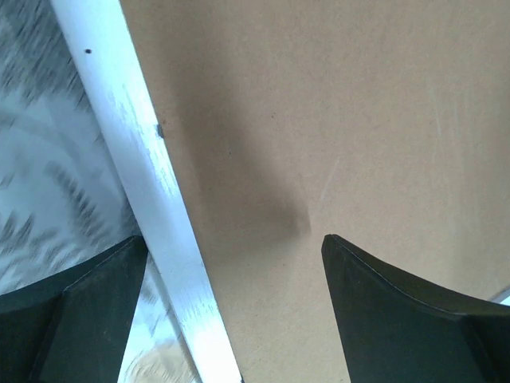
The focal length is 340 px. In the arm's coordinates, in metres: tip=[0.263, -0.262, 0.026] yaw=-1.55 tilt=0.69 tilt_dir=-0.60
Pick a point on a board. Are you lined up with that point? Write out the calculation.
Board: pixel (378, 119)
Going straight down, the gripper lands at: (219, 223)
Offset right in the picture ≈ 0.092 m
Offset up in the picture ≈ 0.045 m
Picture right, in the arm's axes = (cos(yaw), sin(yaw)) = (cos(-1.55), sin(-1.55)) = (0.021, -1.000)
Picture up, in the arm's axes = (-sin(yaw), cos(yaw)) = (1.000, 0.021)
Move = offset right × picture right + offset up × picture up = 0.092 × (0.021, -1.000) + 0.045 × (1.000, 0.021) = (0.047, -0.091) m
Goal = tip + move = (0.263, -0.262) + (0.047, -0.091) = (0.310, -0.353) m
Distance to move = √(0.047² + (-0.091)²) = 0.102 m
Lined up (within 0.02 m)? 0.102 ≥ 0.02, so no
